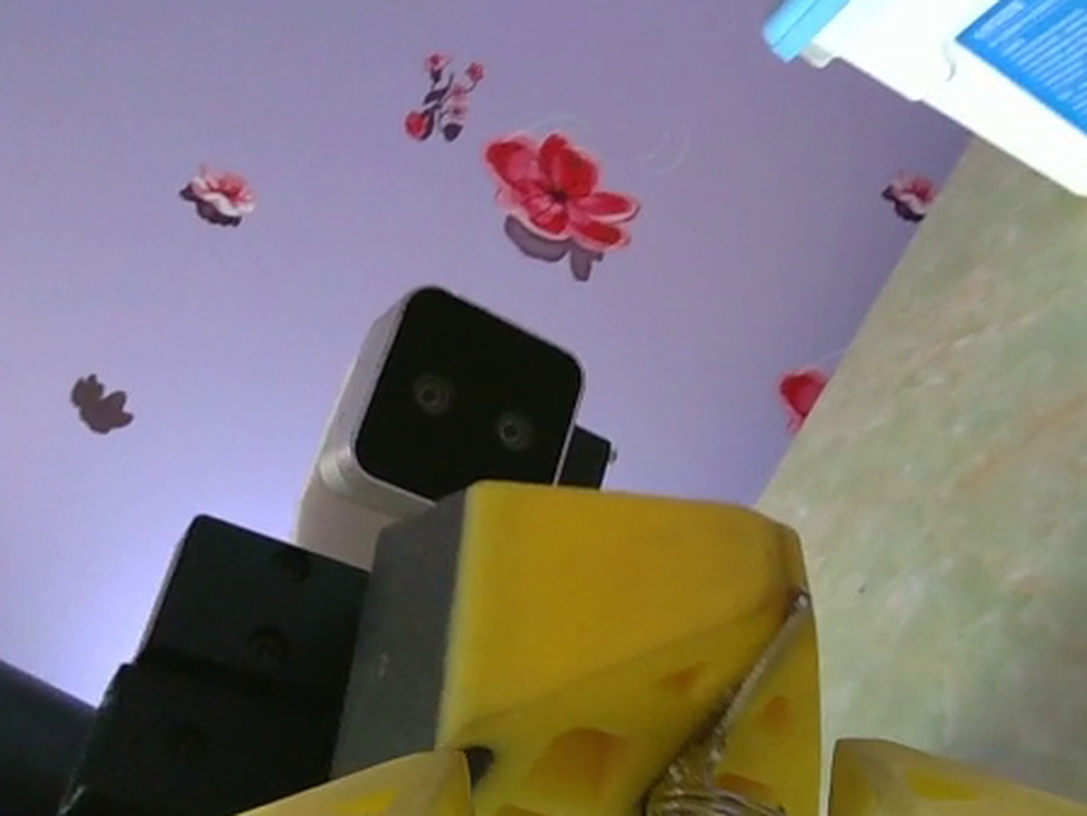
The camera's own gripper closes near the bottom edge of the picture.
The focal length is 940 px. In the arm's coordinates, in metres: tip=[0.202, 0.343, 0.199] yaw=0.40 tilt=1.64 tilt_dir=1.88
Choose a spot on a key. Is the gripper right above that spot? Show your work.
Key: pixel (680, 814)
Where the gripper would land: (650, 790)
Error right in the image ≈ -0.005 m (measured in the arm's xy plane; from this camera angle, the point appears right of the landing spot)
Error up in the image ≈ 0.006 m (measured in the arm's xy plane; from this camera angle, the point appears below the landing spot)
Image right, in the arm's axes = (cos(yaw), sin(yaw)) = (cos(0.40), sin(0.40)) = (0.921, 0.389)
Image up, in the arm's axes = (-sin(yaw), cos(yaw)) = (-0.389, 0.921)
Move = error right × image right + error up × image up = -0.005 × (0.921, 0.389) + 0.006 × (-0.389, 0.921) = (-0.007, 0.004) m
Goal = tip + move = (0.202, 0.343) + (-0.007, 0.004) = (0.195, 0.347) m
Length of the move = √((-0.007)² + 0.004²) = 0.008 m
Lined up (within 0.02 m)? 0.008 < 0.02, so yes
